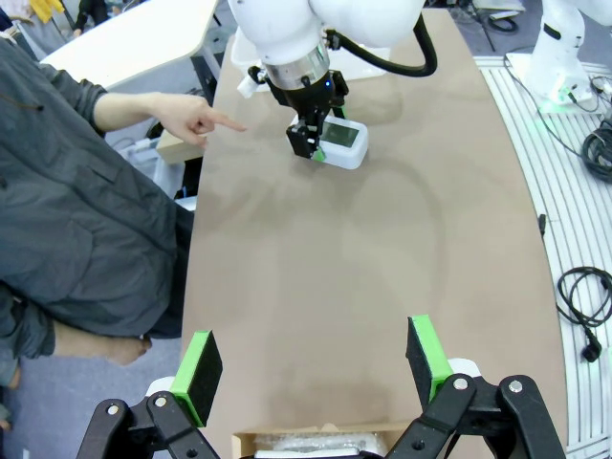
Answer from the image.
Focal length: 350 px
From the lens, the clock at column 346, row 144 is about 22.0 in away.
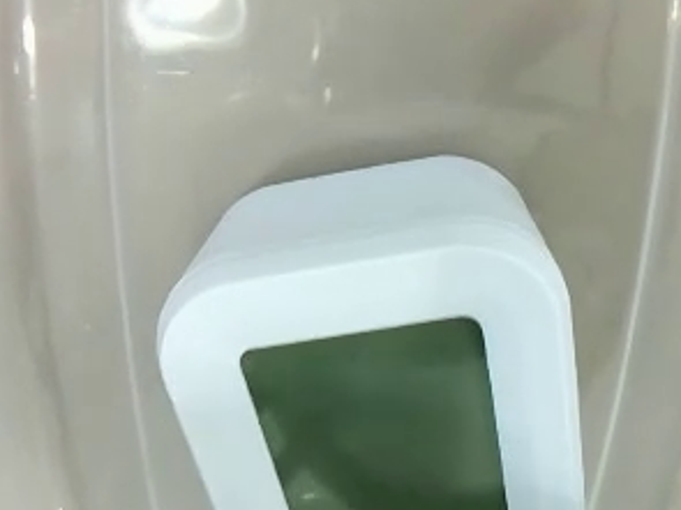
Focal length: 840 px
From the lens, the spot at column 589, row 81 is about 6.4 in away.
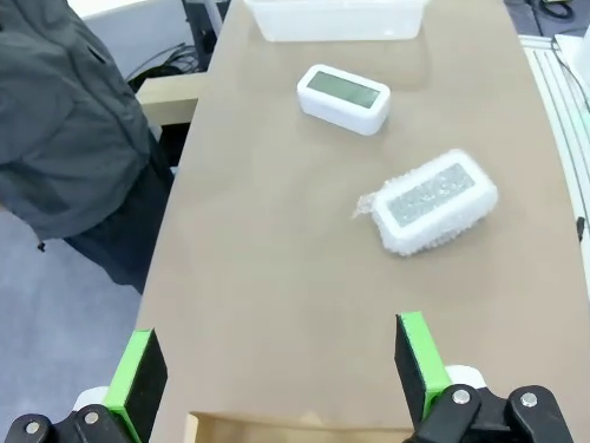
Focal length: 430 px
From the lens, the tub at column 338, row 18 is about 27.0 in away.
